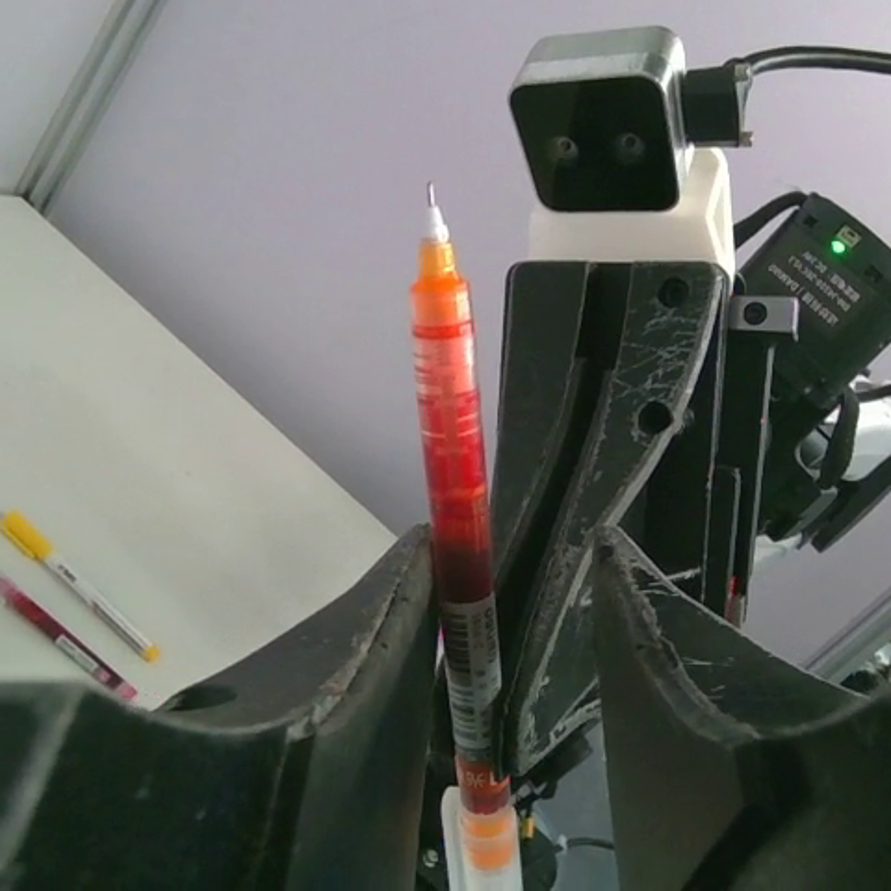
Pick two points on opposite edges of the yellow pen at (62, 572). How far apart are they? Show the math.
True span ≈ 14.1 cm
Edge pixels: (4, 515), (151, 659)
Span in the image = √((151 − 4)² + (659 − 515)²) = 206 px
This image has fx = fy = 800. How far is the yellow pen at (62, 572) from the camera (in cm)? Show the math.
Distance = focal length × true span ÷ span in the image = 800 × 14.1 ÷ 206 = 54.8 cm
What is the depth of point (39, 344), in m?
0.71
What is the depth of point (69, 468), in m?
0.62
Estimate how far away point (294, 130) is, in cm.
85.8
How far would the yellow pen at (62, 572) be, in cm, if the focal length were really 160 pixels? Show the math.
Distance = focal length × true span ÷ span in the image = 160 × 14.1 ÷ 206 = 11.0 cm
